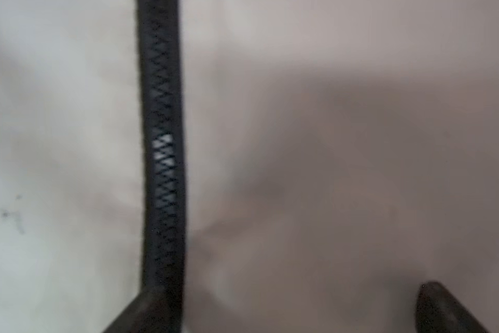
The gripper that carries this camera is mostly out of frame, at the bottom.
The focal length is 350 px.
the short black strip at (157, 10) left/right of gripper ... left
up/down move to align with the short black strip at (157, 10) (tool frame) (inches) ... up by 2.8
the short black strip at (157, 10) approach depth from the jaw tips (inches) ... 1.3
